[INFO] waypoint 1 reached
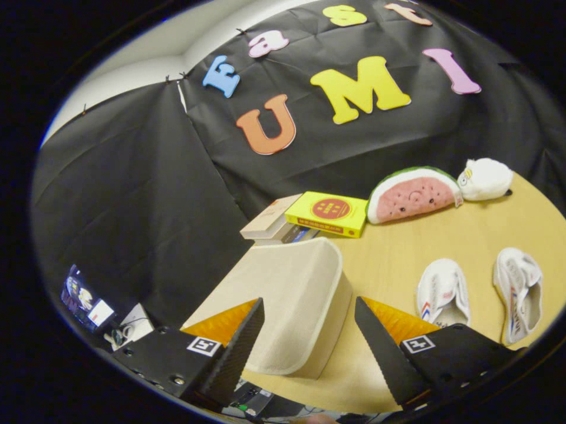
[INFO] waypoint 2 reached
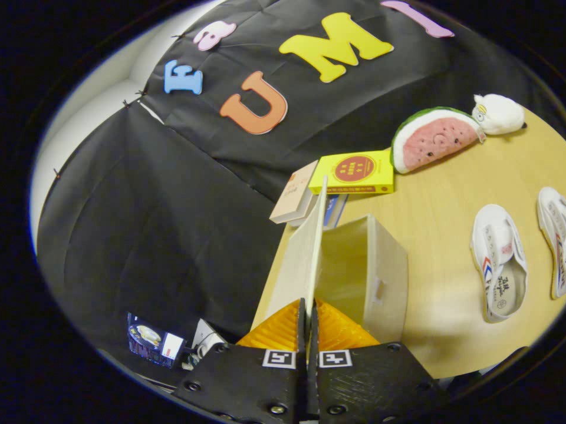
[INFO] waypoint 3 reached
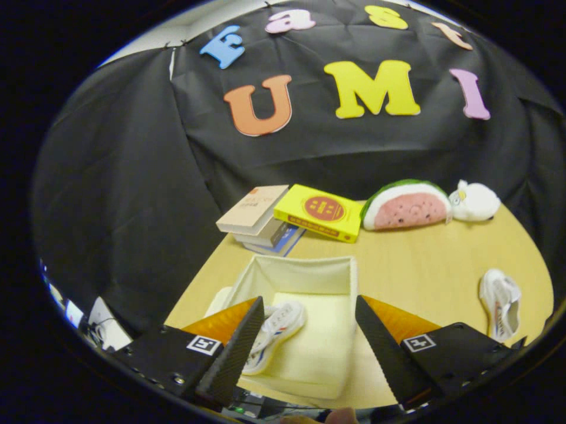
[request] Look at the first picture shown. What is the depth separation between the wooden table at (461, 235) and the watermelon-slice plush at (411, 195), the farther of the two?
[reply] 13.7 cm
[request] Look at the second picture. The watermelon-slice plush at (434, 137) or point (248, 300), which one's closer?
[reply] the watermelon-slice plush at (434, 137)
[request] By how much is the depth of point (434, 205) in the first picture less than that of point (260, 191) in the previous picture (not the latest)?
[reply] 72.2 cm
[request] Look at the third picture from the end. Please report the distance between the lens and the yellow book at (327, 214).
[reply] 60.4 cm
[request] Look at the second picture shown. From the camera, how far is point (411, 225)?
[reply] 37.3 cm
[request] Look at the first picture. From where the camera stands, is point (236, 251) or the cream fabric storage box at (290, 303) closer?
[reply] the cream fabric storage box at (290, 303)
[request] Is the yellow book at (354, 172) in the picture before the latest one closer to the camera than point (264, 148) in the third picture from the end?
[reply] yes
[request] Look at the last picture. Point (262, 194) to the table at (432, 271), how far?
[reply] 64.6 cm
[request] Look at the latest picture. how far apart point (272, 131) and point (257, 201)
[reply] 36.6 cm
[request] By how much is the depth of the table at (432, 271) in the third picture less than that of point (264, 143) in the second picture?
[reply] 54.3 cm
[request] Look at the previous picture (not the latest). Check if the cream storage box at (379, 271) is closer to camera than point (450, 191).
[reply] yes
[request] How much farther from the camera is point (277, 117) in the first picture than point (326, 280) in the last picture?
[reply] 48.0 cm
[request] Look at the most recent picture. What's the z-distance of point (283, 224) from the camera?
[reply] 60.5 cm
